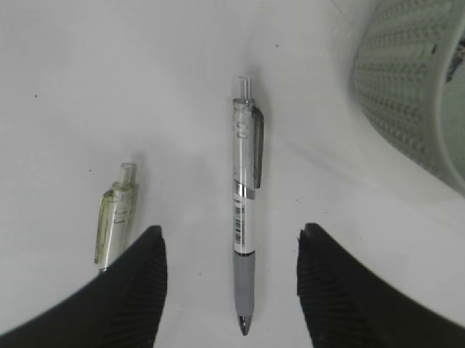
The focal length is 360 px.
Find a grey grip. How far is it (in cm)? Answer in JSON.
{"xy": [244, 283], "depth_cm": 20.0}
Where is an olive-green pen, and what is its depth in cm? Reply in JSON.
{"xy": [115, 218], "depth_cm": 18.4}
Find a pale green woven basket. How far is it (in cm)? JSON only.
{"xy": [407, 87], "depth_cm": 10.9}
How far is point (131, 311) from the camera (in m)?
0.083
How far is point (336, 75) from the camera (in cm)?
18.3
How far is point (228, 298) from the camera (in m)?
0.213
